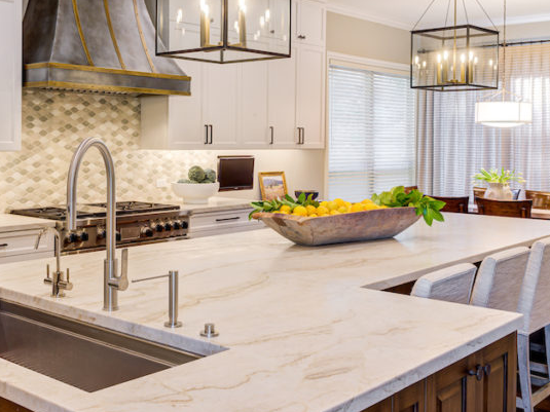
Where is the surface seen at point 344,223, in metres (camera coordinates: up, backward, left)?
(-0.08, -3.22, -0.31)

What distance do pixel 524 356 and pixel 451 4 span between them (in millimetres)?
4887

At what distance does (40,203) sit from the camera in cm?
478

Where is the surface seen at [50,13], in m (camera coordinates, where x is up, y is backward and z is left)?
(1.23, -4.32, 1.43)

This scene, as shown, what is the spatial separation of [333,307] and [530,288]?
5.20ft

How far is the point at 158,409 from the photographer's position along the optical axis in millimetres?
1246

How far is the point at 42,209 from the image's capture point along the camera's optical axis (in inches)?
180

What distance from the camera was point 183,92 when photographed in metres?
5.04

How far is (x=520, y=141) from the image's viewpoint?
332 inches

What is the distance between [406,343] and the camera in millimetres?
1703

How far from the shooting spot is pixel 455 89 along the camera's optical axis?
4.81 meters

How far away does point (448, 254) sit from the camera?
306 cm

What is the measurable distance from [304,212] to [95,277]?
1149 mm

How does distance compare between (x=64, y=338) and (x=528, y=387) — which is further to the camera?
(x=528, y=387)

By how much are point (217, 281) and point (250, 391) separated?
105 centimetres

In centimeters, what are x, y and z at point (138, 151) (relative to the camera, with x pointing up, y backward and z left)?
(43, -548, 109)

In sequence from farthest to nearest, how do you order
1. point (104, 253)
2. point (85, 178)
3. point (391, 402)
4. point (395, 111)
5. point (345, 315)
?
point (395, 111)
point (85, 178)
point (104, 253)
point (345, 315)
point (391, 402)

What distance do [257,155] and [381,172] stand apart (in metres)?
2.30

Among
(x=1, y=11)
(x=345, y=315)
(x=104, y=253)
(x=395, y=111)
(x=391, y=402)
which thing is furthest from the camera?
(x=395, y=111)

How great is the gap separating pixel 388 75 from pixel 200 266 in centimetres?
618

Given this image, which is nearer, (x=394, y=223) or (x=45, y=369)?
(x=45, y=369)

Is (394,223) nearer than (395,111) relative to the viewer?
Yes

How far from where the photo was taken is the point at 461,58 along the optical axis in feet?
15.0
